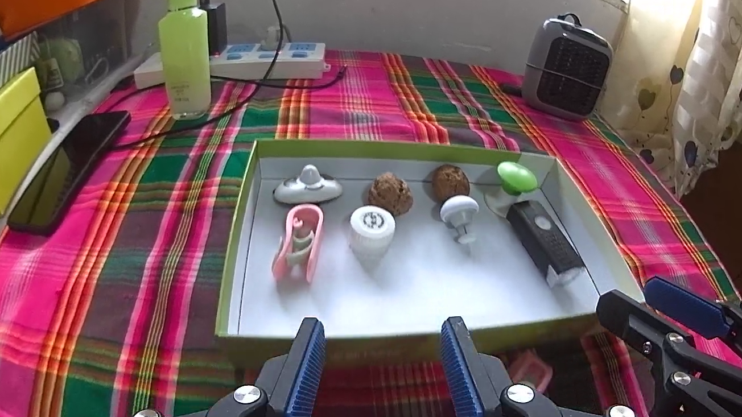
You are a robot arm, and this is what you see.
Query: Could you tell me whether the white cap located at (x=370, y=234) would fit into a gap 10 mm wide? Reply YES or NO.
Result: NO
Query: Between the green knob located at (x=516, y=178) and the pink clip located at (x=304, y=219), how far is it?
Result: I'd say 152 mm.
Query: What distance separates the white cap located at (x=370, y=234) from the camera?
Result: 200 mm from the camera.
